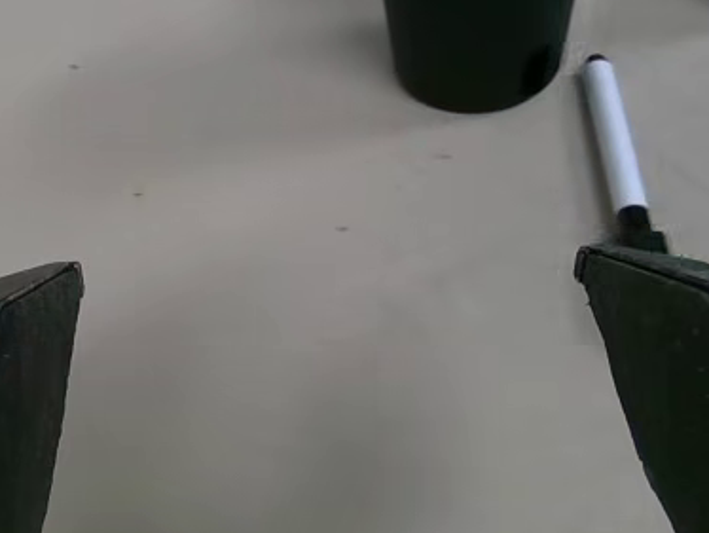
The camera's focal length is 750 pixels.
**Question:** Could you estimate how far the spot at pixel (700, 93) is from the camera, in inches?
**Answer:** 9.0

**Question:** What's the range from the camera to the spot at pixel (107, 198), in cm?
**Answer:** 22.5

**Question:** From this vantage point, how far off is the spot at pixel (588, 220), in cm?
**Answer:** 20.5

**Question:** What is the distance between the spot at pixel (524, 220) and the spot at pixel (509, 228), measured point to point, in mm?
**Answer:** 5

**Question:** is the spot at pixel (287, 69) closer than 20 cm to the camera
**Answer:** No.

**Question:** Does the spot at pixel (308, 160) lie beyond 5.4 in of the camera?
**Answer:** Yes.

